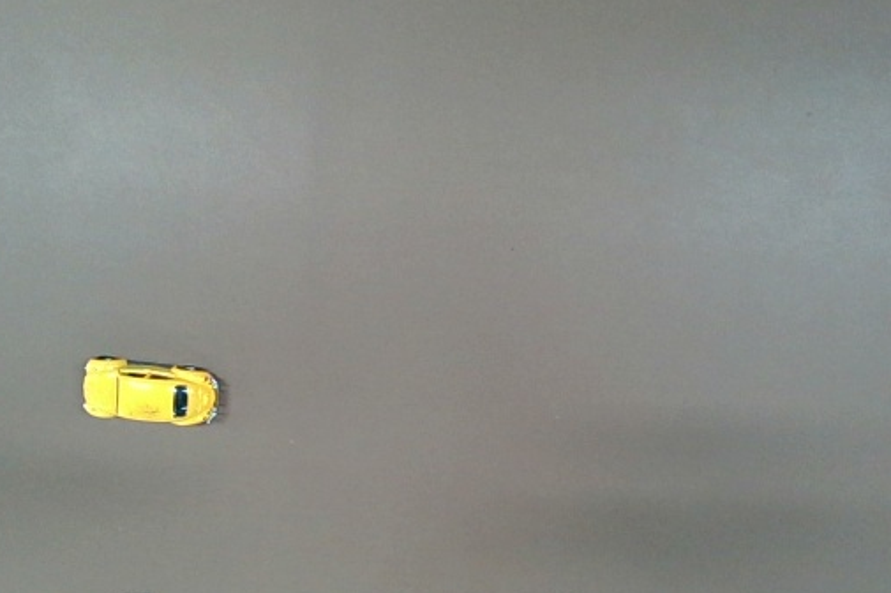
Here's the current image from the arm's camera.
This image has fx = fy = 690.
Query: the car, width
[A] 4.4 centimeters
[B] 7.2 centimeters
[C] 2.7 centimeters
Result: [A] 4.4 centimeters
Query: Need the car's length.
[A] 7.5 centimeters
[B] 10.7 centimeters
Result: [B] 10.7 centimeters
